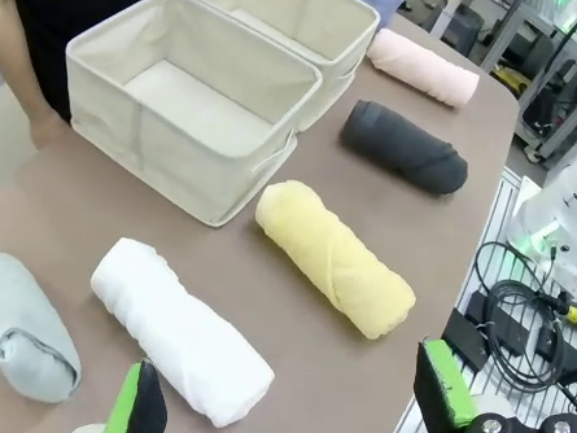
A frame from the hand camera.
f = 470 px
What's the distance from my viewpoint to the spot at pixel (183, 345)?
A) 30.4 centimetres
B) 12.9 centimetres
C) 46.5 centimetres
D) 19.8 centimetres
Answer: C) 46.5 centimetres
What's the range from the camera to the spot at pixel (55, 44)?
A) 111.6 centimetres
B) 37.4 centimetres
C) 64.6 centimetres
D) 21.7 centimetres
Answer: C) 64.6 centimetres
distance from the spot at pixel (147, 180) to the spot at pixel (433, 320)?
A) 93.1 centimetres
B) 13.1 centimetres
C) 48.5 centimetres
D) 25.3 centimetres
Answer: C) 48.5 centimetres
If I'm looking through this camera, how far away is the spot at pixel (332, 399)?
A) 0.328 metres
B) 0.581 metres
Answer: B) 0.581 metres
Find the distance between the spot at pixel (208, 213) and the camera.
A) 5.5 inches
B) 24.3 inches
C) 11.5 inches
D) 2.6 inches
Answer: B) 24.3 inches
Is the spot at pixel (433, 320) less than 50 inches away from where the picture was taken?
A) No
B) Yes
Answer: B) Yes
